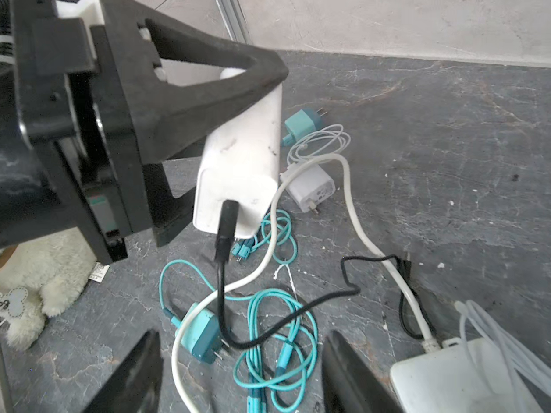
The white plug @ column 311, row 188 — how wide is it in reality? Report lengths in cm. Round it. 5 cm
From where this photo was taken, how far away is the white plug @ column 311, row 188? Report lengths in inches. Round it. 14 in
